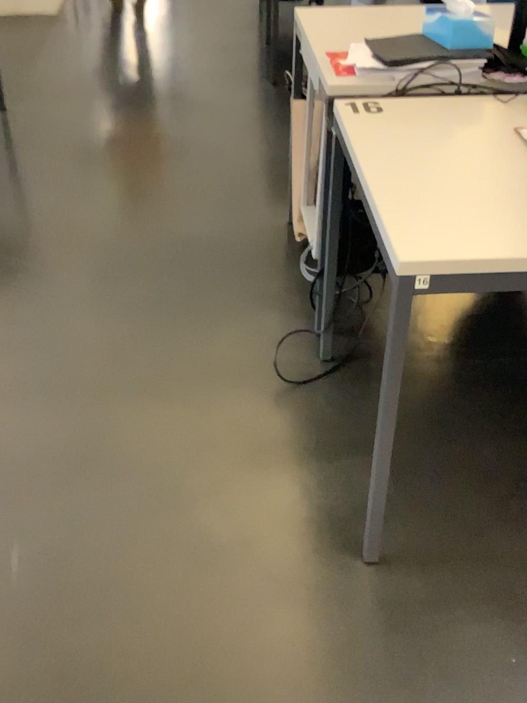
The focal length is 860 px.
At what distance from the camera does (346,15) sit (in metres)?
2.77

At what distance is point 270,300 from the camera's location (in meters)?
2.75

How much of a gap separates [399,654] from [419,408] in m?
0.78

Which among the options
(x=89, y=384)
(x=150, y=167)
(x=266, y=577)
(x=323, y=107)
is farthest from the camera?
(x=150, y=167)

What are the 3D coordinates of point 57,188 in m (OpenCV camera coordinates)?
(-0.82, -0.65, 3.45)

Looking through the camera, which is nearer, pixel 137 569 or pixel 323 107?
pixel 137 569

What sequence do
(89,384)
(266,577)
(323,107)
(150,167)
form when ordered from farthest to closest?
(150,167) → (323,107) → (89,384) → (266,577)

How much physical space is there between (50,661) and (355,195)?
42.6 inches

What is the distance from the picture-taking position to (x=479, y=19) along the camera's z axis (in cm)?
233

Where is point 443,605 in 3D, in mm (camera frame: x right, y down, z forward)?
(365, 515, 1739)

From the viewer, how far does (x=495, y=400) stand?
230 cm

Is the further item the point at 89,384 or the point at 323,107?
the point at 323,107

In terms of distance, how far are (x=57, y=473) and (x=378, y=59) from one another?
1.35 m

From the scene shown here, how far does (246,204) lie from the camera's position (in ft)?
11.0

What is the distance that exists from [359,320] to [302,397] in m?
0.37

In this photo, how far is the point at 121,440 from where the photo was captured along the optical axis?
2.16 m

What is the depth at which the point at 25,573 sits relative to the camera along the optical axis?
1792 mm

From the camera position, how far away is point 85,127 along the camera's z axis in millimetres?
4019

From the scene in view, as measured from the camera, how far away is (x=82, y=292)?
109 inches

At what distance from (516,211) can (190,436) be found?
3.27ft

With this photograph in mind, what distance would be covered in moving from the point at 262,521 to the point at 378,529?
0.26 m

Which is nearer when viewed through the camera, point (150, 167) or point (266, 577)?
point (266, 577)

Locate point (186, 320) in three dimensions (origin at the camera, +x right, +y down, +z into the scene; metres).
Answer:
(-0.24, -0.09, 2.64)
